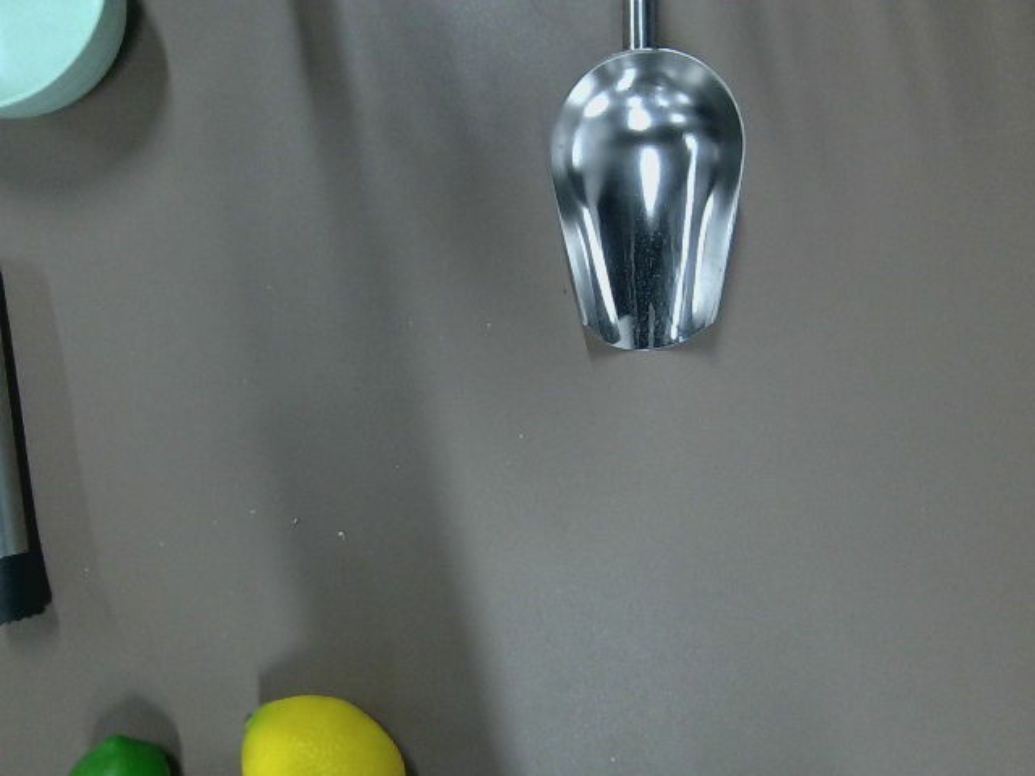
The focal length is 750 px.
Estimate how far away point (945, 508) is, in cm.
40.0
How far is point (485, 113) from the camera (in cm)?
41.7
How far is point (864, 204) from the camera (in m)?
0.405
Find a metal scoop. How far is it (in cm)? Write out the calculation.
Pixel: (649, 133)
Edges: (553, 174), (739, 174)
Span in pixels = 739 − 553 = 186 px
Real span ≈ 9.3 cm
Depth = focal length × real span / span in pixels = 750 × 9.3 / 186 = 37.5 cm
